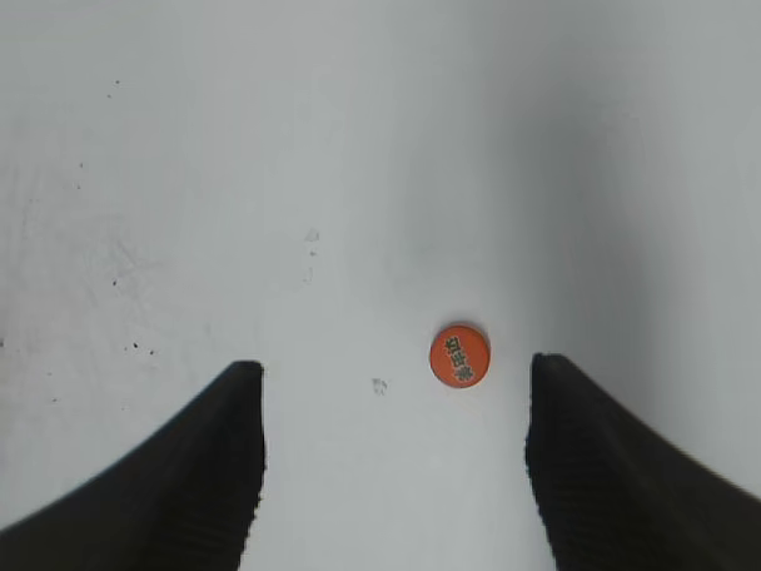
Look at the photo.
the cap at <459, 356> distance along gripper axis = 146 mm
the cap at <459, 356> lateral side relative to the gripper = right
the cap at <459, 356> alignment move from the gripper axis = 32 mm right, then 79 mm down
